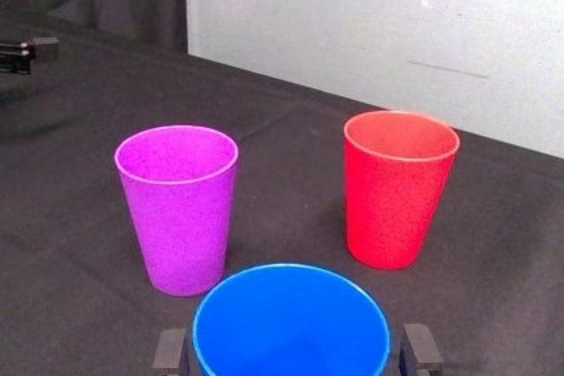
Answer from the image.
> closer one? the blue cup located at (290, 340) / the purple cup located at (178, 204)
The blue cup
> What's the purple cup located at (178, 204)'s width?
~54mm
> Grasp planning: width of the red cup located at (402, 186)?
~55mm
